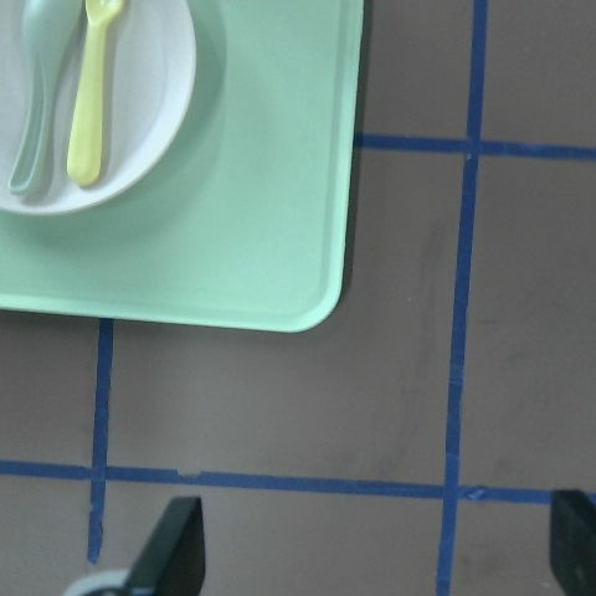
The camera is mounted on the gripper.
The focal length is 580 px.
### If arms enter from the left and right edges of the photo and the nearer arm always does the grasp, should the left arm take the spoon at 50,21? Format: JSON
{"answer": "yes"}

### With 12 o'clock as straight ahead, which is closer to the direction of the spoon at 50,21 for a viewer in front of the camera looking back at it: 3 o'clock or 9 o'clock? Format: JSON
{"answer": "3 o'clock"}

